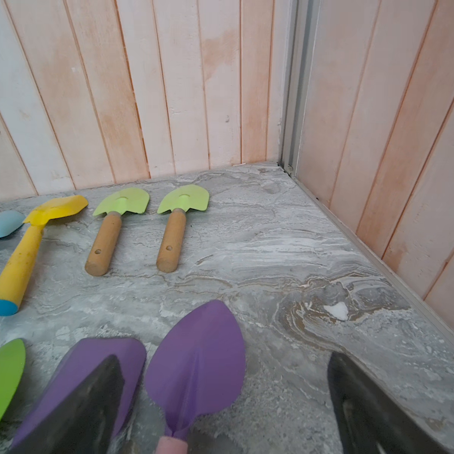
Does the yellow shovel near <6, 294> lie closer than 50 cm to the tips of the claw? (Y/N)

Y

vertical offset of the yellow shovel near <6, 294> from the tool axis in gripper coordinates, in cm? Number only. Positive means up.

-7.4

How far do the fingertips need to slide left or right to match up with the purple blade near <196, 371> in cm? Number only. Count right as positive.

-2.3

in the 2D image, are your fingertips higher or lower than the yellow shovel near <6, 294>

lower

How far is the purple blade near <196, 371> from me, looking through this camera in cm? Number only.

17.2

